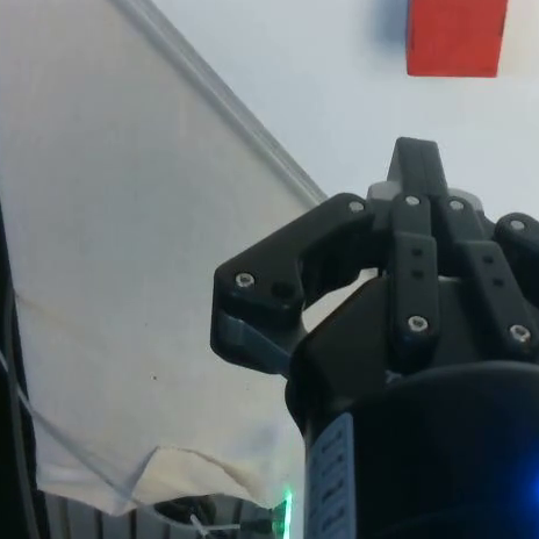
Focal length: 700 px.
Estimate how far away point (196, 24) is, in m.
0.440
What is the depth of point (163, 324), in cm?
62.2
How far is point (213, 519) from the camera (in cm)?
82.4
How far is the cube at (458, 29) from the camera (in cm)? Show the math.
Real size ≈ 4.8 cm
Endpoints: (409, 29), (503, 29)
Size in pixels = 503 − 409 = 94 px
Distance = focal length × real size ÷ size in pixels = 700 × 4.8 ÷ 94 = 35.7 cm
